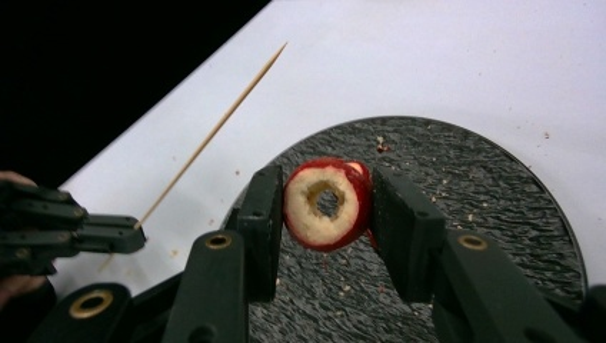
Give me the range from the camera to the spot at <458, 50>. 27.9 cm
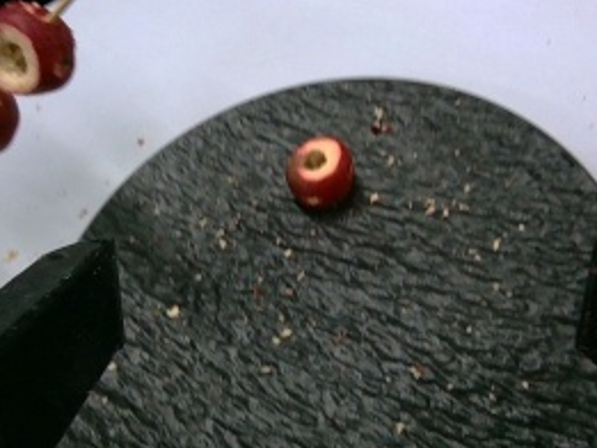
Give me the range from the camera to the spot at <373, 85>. 23.1 cm
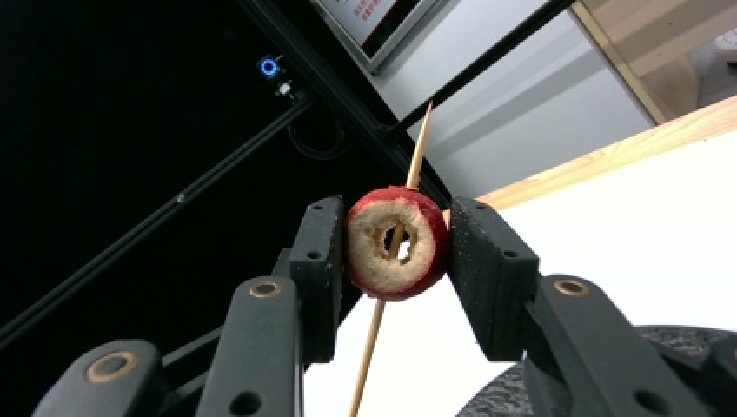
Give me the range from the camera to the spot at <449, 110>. 158.2 cm
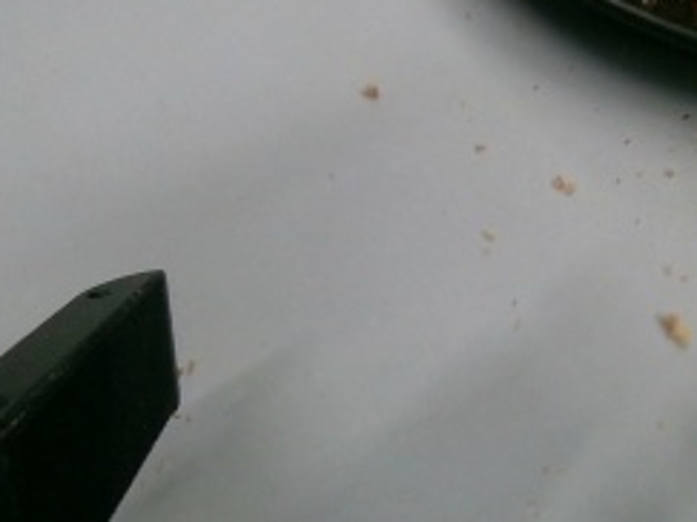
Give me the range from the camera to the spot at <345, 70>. 16.7 cm
